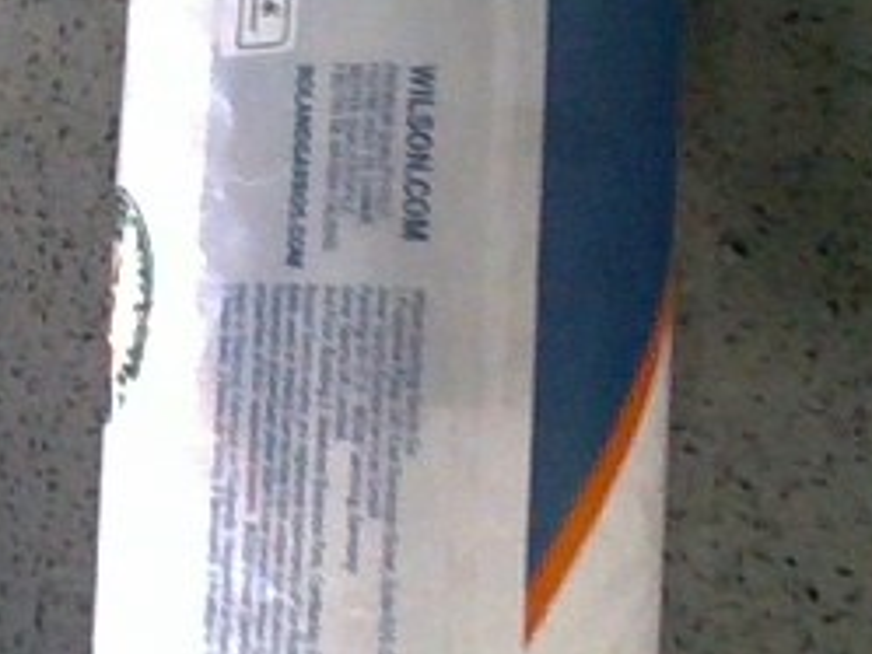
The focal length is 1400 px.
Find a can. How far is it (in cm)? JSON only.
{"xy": [383, 480], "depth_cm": 15.3}
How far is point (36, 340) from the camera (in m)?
0.26
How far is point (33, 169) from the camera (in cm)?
25.8
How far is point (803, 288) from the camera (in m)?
0.20
